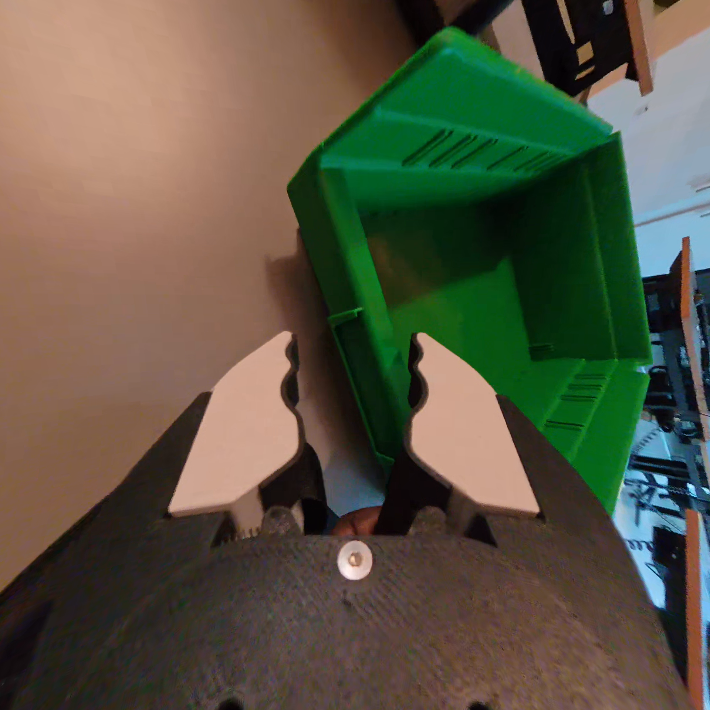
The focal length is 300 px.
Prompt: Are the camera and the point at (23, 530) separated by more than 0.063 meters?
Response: yep

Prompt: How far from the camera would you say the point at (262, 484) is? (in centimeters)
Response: 6.6 centimeters

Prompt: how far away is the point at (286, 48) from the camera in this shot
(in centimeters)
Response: 16.8 centimeters

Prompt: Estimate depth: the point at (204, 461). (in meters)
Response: 0.071 meters

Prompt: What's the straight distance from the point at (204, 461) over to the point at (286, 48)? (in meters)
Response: 0.221 meters

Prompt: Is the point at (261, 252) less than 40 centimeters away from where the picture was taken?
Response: yep

